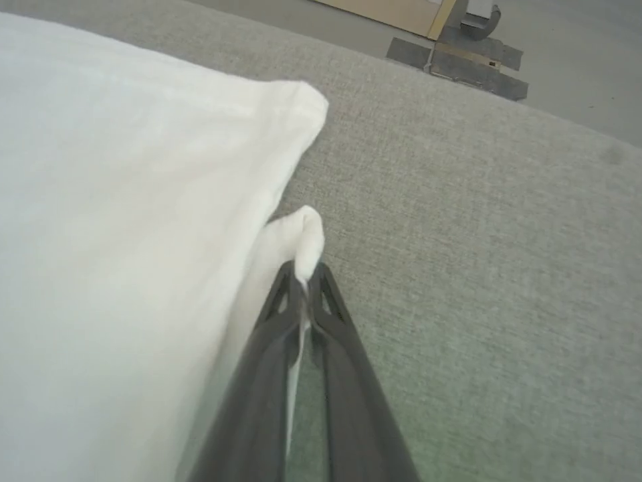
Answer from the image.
1. So how far away from us is the spot at pixel <57, 281> in this picture?
0.092 m.
2. So how far away from us is the spot at pixel <561, 101> in this picture?
0.597 m.
3. So how far away from us is the spot at pixel <38, 156> in this picture?
0.105 m.
4. So how far away from us is the spot at pixel <180, 156> in this picture?
0.114 m.
5. So how far away from us is the spot at pixel <144, 99> in this picture?
0.119 m.
